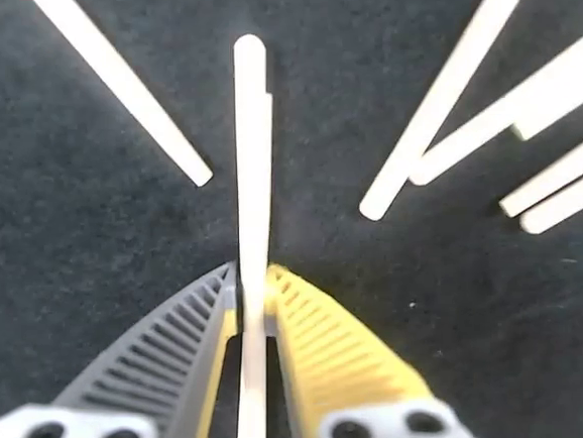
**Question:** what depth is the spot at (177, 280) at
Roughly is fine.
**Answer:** 14 cm

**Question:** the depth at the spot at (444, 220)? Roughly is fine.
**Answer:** 13 cm

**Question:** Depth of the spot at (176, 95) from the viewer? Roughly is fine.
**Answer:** 11 cm

